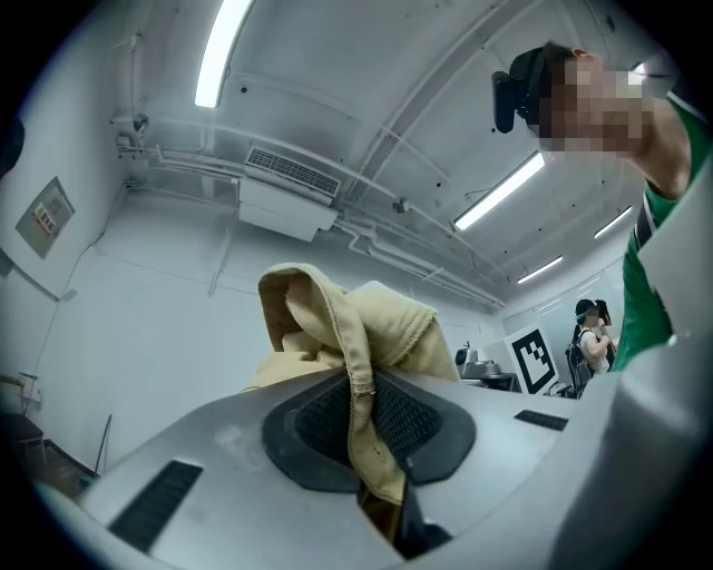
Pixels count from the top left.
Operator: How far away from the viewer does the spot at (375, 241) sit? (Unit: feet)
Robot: 6.2 feet
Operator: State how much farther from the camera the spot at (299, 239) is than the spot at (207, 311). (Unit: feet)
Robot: 2.9 feet
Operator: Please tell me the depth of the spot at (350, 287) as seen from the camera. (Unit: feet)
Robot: 7.1 feet
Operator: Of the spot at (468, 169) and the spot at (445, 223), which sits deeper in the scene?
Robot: the spot at (445, 223)
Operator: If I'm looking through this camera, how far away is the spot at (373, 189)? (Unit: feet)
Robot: 7.1 feet
